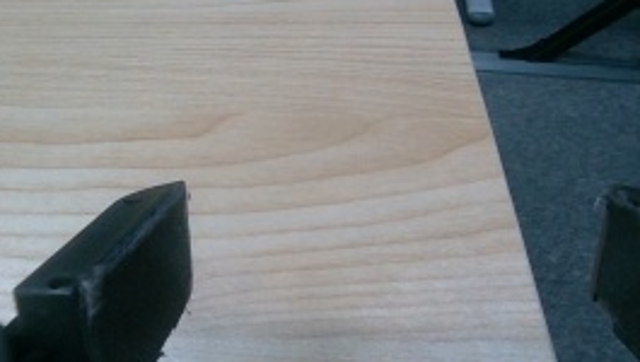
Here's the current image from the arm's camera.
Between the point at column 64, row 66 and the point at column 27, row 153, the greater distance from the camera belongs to the point at column 64, row 66.
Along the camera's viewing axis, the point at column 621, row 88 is 119.8 cm out.
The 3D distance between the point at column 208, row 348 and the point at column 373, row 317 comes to 4.2 cm.
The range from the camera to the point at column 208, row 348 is 12.9 cm.
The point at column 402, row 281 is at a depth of 14.2 cm.
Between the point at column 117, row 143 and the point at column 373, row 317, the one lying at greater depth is the point at column 117, row 143.
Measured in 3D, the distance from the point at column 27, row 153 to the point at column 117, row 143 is 2.8 cm.
